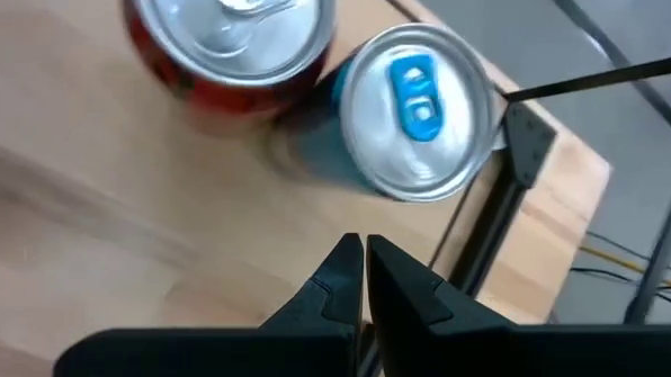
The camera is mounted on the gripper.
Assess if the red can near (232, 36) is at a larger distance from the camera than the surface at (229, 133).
no
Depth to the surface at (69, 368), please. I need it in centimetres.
approx. 3.4 cm
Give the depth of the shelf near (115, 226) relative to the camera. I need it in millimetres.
approx. 242 mm
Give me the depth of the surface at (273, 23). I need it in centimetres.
approx. 10.4 cm
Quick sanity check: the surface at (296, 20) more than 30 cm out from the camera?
no
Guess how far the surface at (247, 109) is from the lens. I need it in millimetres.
approx. 114 mm
